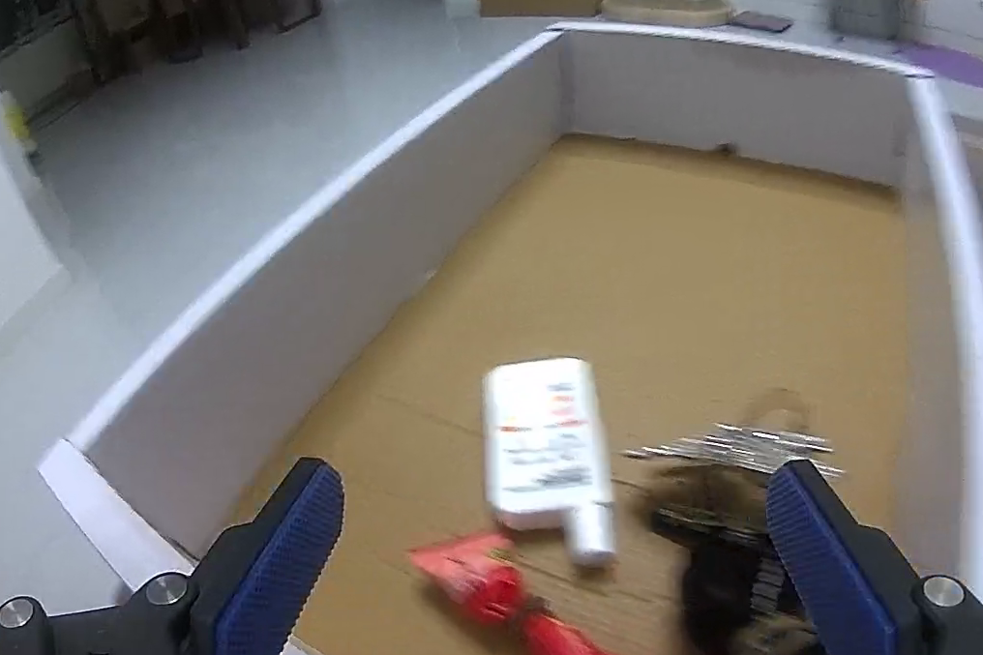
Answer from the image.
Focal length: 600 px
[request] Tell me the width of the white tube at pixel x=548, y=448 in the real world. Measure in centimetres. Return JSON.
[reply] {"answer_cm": 5.4}
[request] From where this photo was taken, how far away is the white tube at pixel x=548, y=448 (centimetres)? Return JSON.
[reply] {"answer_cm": 25.5}
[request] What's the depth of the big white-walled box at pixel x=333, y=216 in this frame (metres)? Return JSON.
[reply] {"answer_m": 0.302}
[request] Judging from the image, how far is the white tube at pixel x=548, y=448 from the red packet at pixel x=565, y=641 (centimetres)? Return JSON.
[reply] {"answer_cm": 8.8}
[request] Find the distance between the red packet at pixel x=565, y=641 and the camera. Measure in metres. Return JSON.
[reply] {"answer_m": 0.190}
